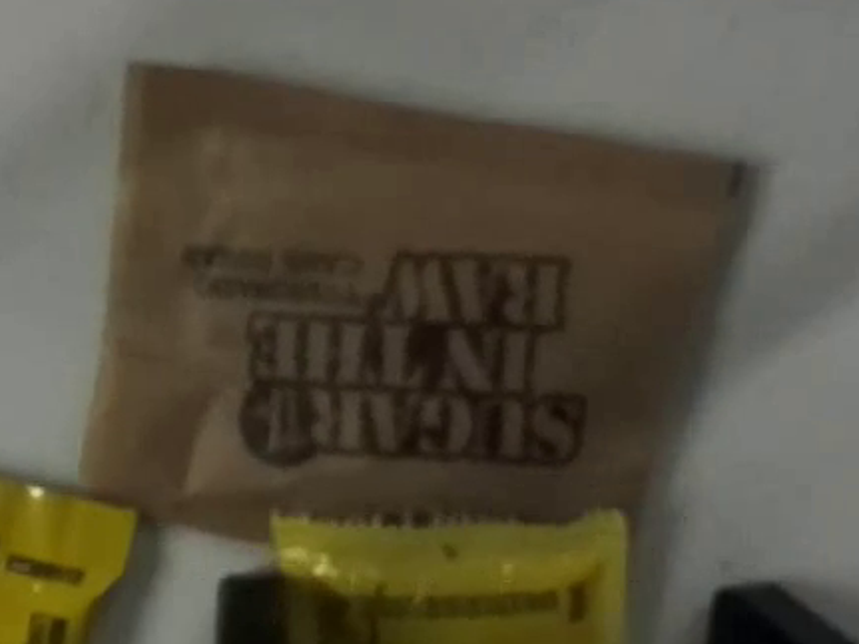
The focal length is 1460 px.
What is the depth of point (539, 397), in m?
0.159
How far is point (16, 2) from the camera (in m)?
0.152
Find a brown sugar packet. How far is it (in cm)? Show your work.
Position in the image: (409, 292)
Endpoints: (111, 284), (683, 381)
Size in the image = √((683 - 111)² + (381 - 284)²) = 580 px
Real size ≈ 6.3 cm
Distance from the camera = focal length · real size / size in the image = 1460 · 6.3 / 580 = 15.9 cm
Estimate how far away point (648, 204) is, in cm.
15.2
